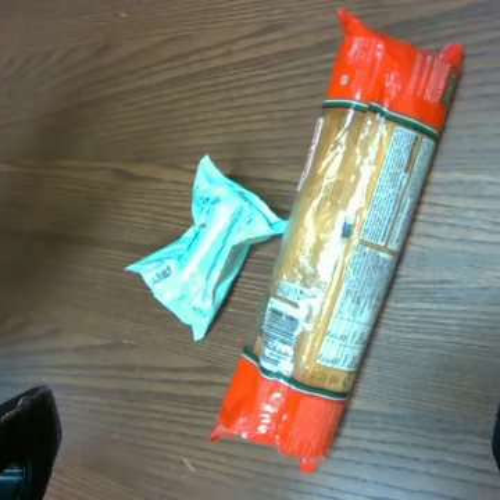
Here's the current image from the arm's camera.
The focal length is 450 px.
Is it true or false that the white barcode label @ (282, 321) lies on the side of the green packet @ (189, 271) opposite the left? true
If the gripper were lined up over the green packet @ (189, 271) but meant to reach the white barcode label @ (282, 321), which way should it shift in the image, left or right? right
